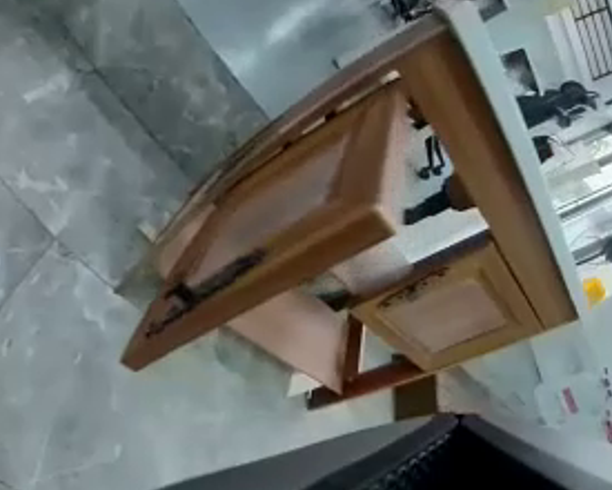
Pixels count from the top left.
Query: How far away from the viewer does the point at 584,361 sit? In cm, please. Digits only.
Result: 194.9
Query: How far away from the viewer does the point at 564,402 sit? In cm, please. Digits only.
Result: 152.1
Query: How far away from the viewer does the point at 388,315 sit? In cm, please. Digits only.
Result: 57.7
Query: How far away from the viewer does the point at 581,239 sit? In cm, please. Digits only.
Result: 301.8
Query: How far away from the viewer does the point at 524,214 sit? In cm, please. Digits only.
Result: 37.4
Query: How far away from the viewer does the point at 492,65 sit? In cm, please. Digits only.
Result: 27.7
